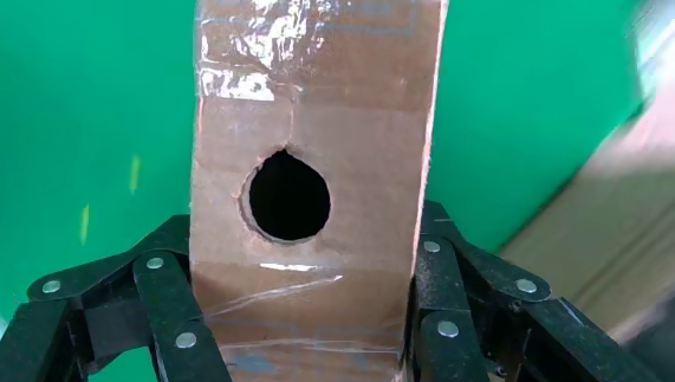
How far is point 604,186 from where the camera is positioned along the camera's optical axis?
1.437 feet

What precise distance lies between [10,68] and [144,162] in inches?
6.32

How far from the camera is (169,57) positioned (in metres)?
0.449

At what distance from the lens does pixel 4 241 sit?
460 mm

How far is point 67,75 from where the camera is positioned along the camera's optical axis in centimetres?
45.2

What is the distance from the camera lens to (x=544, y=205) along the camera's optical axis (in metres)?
0.443

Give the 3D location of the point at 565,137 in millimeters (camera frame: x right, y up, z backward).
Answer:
(187, 44, -441)

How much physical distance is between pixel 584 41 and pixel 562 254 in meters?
0.176

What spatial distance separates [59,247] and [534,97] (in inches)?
17.42

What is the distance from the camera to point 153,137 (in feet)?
1.485

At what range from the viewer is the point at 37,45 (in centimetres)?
45.2

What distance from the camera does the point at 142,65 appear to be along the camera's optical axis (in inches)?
17.72

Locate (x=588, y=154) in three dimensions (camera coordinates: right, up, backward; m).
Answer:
(0.205, 0.031, -0.443)

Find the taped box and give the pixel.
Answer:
[318, 122]

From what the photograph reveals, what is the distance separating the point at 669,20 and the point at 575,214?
174 millimetres
